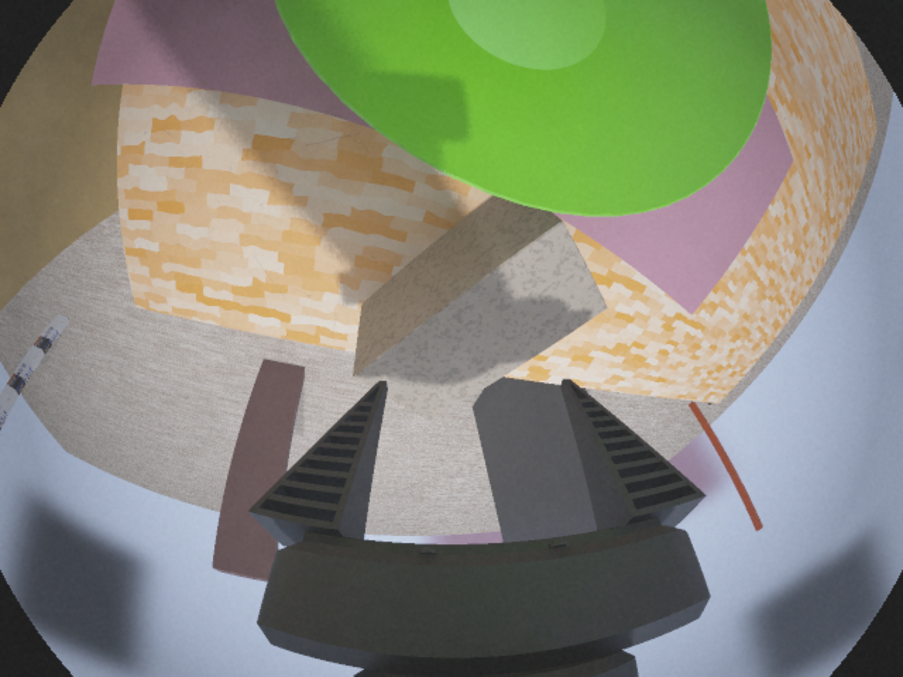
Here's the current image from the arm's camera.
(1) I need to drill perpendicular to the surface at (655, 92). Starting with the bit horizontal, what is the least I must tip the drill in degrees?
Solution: 43°
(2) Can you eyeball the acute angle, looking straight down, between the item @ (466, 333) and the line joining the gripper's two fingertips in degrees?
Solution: 38°
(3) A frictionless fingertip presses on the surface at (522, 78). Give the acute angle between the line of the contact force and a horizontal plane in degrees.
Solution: 45°
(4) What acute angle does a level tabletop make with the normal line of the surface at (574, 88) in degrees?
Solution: 44°
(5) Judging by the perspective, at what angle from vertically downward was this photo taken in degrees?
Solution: 42°
